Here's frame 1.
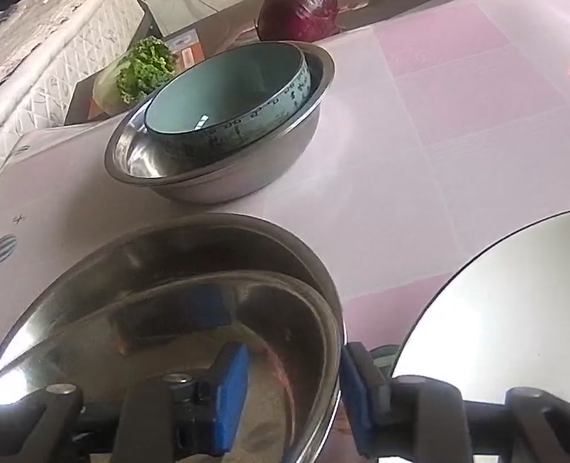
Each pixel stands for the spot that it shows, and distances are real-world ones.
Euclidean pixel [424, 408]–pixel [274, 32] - 55.4 cm
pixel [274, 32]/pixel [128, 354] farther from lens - pixel [274, 32]
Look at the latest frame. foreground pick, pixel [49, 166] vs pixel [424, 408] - pixel [424, 408]
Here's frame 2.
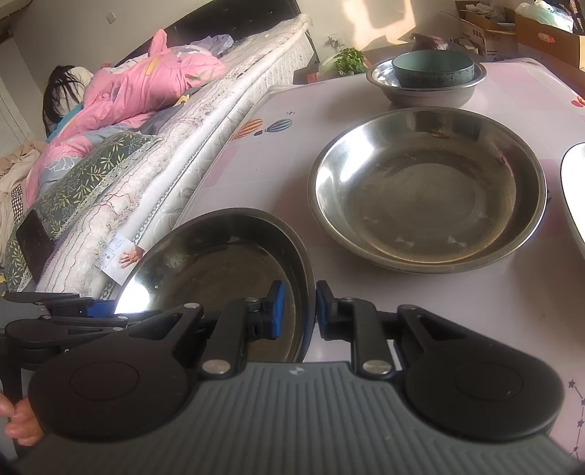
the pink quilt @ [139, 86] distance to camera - 65.3 cm
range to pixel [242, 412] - 4.2 cm
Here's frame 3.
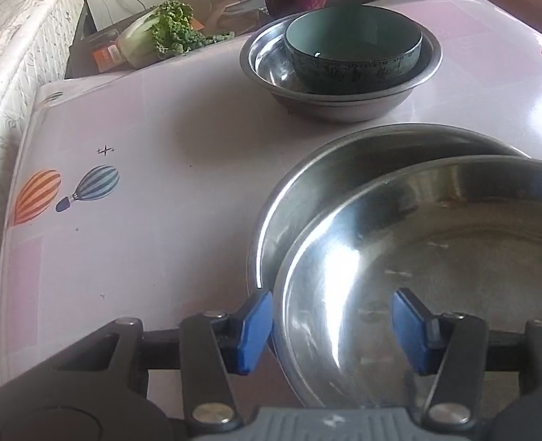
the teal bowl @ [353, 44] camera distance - 34.0 cm
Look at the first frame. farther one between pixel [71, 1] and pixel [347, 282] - pixel [71, 1]
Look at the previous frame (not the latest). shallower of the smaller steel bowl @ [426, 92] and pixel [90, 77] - the smaller steel bowl @ [426, 92]
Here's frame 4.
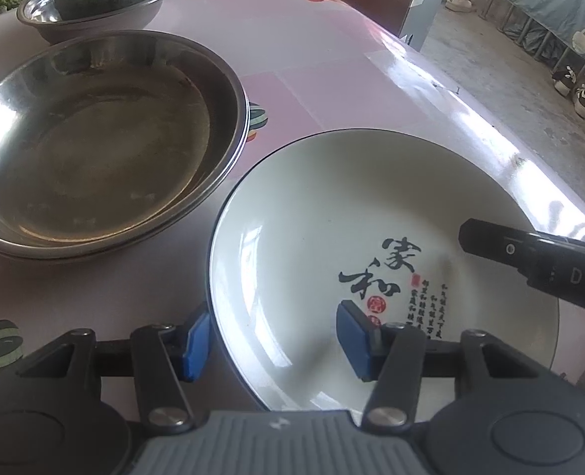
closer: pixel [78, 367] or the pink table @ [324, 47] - pixel [78, 367]
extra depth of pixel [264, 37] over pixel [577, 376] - 12.6 cm
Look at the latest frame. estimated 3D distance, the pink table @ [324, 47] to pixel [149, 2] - 17.3 cm
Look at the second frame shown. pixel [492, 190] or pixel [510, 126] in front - pixel [492, 190]
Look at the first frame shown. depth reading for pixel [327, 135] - 36.5 cm
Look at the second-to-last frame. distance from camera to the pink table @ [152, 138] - 34.8 cm
